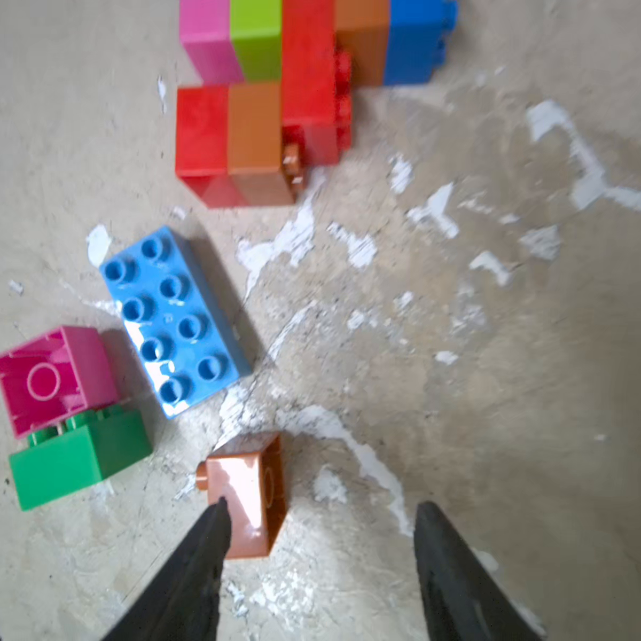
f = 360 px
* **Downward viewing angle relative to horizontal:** 84°
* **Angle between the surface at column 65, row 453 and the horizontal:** 1°
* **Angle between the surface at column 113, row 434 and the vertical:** 2°
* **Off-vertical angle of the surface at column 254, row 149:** 90°
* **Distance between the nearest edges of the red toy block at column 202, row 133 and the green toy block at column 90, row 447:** 8.5 cm
